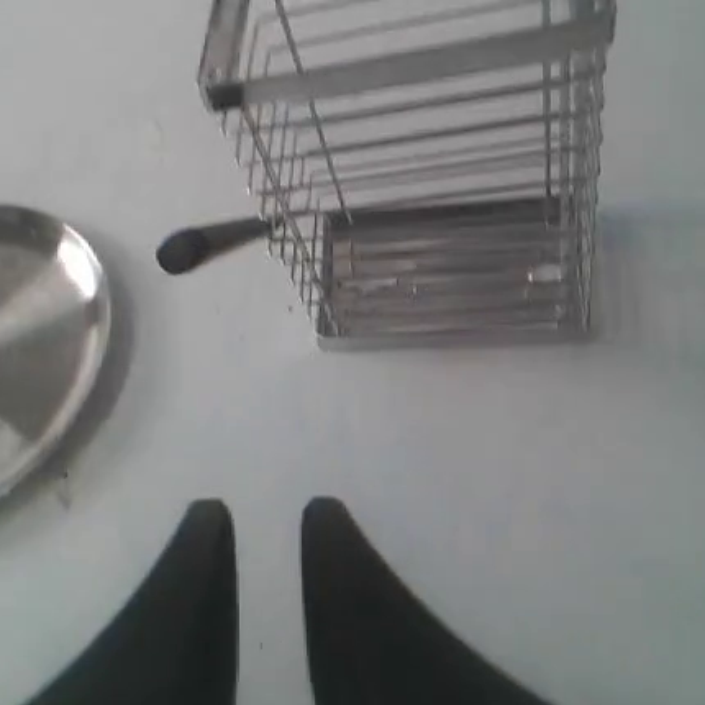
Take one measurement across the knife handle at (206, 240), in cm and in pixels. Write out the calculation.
Physical size ≈ 7.5 cm
Opposite edges: (158, 263), (256, 217)
Size in the image = √((256 − 158)² + (263 − 217)²) = 108 px
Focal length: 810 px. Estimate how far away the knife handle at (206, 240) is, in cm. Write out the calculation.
Depth = focal length × physical size / size in the image = 810 × 7.5 / 108 = 56.2 cm
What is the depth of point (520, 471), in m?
0.419
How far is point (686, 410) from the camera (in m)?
0.417
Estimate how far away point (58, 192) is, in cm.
62.2
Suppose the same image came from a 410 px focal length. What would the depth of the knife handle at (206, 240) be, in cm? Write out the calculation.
Depth = focal length × physical size / size in the image = 410 × 7.5 / 108 = 28.5 cm
